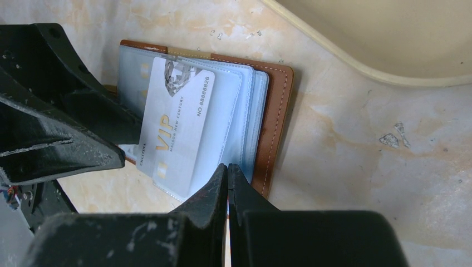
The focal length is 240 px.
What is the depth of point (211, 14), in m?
0.157
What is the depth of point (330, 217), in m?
0.034
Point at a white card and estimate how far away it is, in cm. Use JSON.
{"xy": [181, 83], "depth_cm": 15.5}
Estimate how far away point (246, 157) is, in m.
0.142
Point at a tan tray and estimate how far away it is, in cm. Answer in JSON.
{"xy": [402, 39], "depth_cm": 10.4}
